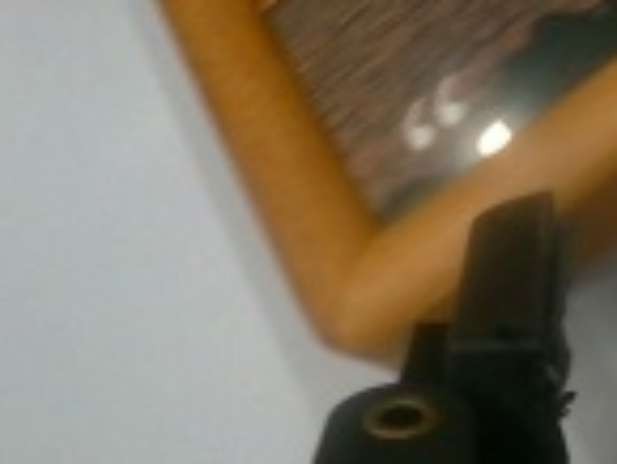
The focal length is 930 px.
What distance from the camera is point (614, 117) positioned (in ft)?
0.363

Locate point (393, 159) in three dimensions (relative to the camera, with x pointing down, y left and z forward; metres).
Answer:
(-0.010, -0.012, 0.130)

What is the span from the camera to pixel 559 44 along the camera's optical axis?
122 mm

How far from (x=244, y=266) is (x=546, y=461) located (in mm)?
91

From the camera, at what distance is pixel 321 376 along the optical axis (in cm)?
14.4

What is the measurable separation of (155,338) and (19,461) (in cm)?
2.7

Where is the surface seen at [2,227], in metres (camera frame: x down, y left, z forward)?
(-0.001, 0.052, 0.180)

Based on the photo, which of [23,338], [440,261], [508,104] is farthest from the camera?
[23,338]

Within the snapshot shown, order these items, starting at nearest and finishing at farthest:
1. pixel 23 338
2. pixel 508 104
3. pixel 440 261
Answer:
1. pixel 440 261
2. pixel 508 104
3. pixel 23 338

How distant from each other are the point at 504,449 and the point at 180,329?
0.296ft

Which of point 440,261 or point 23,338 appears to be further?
point 23,338

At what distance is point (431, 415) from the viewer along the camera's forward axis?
0.071m

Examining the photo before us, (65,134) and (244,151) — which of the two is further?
(65,134)

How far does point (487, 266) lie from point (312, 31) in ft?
0.236

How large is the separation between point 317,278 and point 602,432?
4.8 cm

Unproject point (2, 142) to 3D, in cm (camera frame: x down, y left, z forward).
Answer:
(-1.7, 5.5, 19.0)

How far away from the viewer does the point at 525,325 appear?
0.240 ft

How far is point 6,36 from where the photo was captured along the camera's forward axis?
0.671 feet

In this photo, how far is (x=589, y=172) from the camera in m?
0.107

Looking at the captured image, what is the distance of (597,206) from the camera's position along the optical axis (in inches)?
4.34

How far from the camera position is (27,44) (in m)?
0.201
